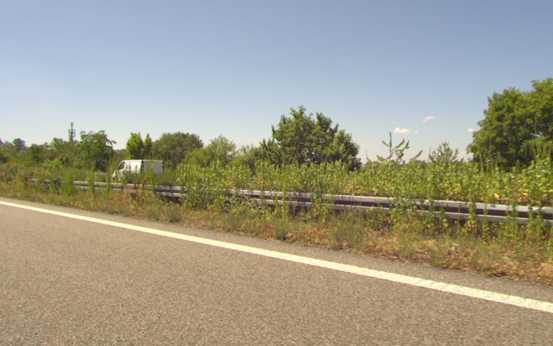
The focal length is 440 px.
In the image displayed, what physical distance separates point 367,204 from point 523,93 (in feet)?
85.1

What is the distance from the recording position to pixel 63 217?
39.8 ft

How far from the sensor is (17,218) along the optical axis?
1225 cm

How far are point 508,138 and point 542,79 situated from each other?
16.6 feet

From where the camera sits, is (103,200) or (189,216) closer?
(189,216)

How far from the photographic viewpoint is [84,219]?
38.7 feet

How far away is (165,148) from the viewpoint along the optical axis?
5862cm

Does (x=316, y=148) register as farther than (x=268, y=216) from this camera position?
Yes

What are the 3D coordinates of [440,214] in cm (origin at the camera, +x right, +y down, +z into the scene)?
(286, 70, 754)

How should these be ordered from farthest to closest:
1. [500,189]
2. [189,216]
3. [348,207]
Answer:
[189,216] > [348,207] > [500,189]

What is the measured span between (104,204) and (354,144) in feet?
110

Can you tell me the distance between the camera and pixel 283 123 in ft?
154

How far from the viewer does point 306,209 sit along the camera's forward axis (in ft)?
32.2

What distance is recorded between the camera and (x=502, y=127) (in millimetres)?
28953

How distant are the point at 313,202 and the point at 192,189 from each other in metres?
4.53

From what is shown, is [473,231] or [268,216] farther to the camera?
[268,216]

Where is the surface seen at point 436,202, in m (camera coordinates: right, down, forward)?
(2.78, 0.49, 7.53)

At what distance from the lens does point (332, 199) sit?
29.9 feet

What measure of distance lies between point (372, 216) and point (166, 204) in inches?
260

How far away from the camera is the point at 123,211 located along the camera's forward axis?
12908mm

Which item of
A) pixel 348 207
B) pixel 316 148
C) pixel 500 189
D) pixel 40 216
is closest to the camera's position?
pixel 500 189

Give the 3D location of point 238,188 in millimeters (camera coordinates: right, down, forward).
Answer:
(-922, 375, 11094)

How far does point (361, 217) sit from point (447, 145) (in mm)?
26837
